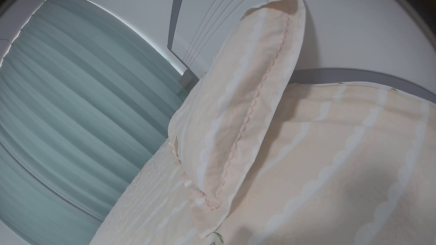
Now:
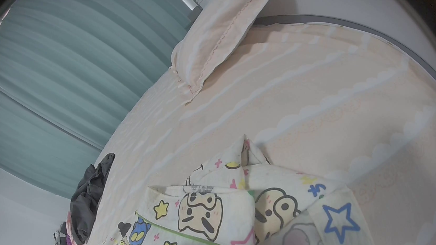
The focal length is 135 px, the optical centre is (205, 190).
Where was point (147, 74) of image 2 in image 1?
[144, 144]
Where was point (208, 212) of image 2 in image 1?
out of view
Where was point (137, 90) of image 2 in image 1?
[135, 160]
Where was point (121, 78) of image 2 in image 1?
[118, 149]
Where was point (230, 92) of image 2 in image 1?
[287, 238]
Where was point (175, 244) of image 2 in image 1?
out of view
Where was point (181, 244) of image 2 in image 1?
out of view
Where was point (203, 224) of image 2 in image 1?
out of view
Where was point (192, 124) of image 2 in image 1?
out of view
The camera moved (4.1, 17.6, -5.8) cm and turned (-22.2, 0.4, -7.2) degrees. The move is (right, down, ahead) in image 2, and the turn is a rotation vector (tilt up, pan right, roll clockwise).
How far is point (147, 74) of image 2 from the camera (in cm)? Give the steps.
Match in image 1: (144, 144)
Lens distortion: too large to triangulate
Depth: about 97.5 cm
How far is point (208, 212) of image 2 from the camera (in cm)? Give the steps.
Match in image 1: out of view, so can't triangulate
Depth: about 10.8 cm
